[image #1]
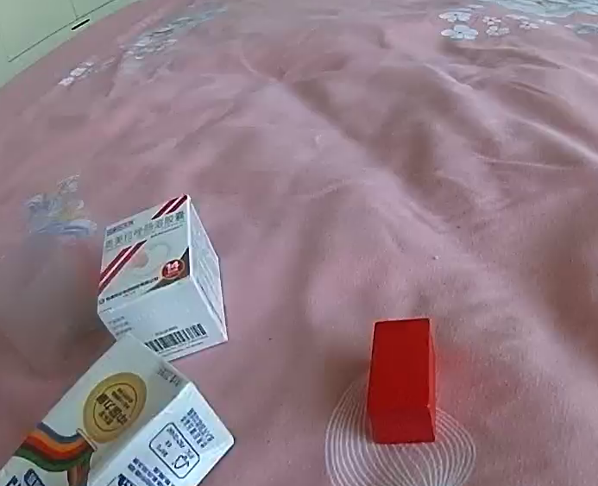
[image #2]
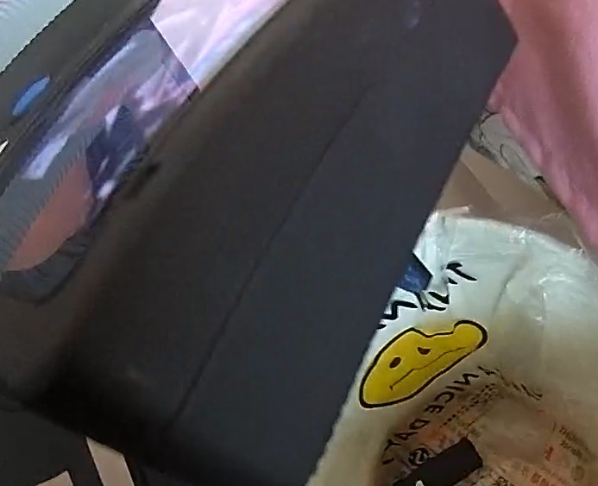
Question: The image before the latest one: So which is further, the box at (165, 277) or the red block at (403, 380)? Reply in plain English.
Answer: As for the box at (165, 277) and the red block at (403, 380), the farther away is the box.

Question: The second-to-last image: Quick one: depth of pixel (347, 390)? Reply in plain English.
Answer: Pixel (347, 390) is at a depth of 0.184 metres.

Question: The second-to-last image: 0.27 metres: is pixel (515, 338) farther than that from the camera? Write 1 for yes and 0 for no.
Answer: 0

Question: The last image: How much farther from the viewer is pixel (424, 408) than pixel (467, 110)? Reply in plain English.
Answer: The depth of pixel (424, 408) exceeds that of pixel (467, 110) by 0.370 metres.

